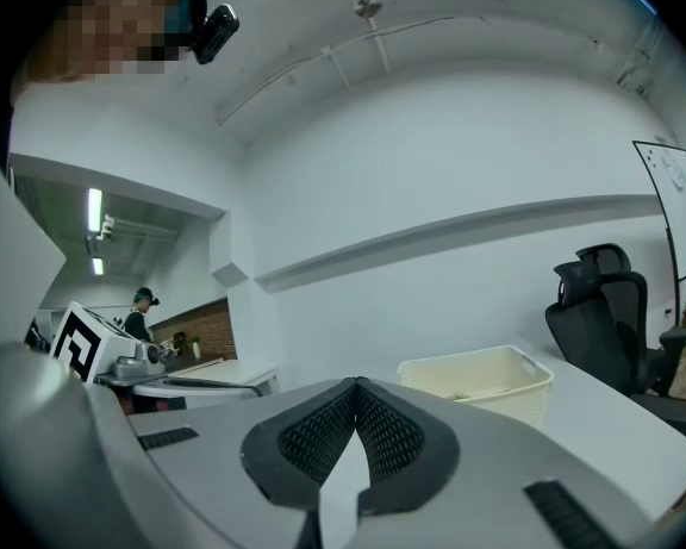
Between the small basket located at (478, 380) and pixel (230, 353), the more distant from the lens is pixel (230, 353).
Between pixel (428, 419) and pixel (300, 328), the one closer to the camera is pixel (428, 419).
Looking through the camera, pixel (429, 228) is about 102 cm away.
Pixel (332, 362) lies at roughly 129 cm from the camera.
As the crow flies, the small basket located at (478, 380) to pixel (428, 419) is 59 cm.
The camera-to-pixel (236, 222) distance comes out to 148 cm.
